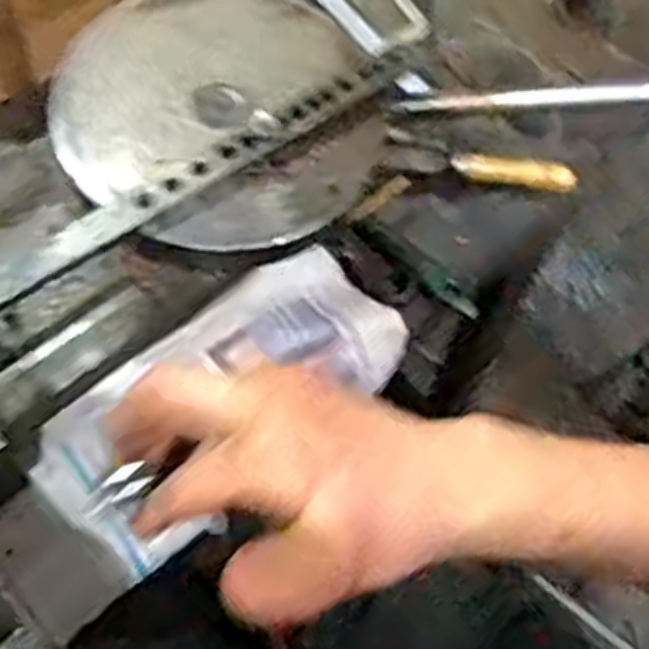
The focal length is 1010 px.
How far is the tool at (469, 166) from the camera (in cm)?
72.9
